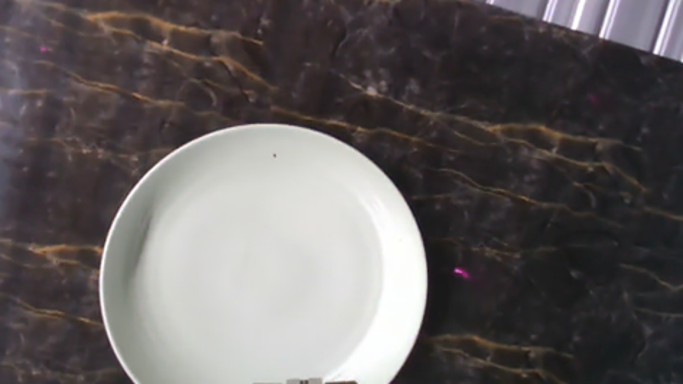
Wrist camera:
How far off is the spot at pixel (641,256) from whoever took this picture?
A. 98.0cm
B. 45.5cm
B
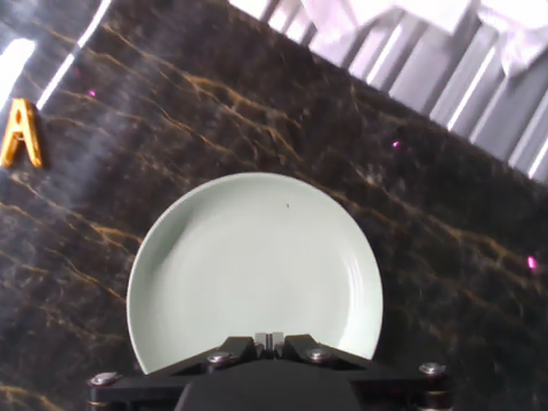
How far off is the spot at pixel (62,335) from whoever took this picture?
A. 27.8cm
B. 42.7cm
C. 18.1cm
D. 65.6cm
B
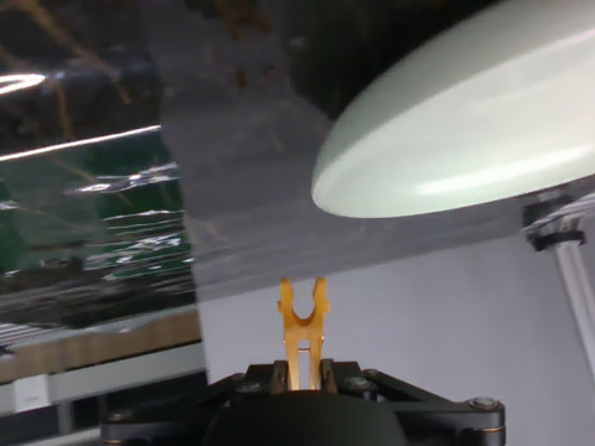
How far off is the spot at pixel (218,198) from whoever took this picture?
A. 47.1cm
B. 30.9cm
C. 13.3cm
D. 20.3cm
B
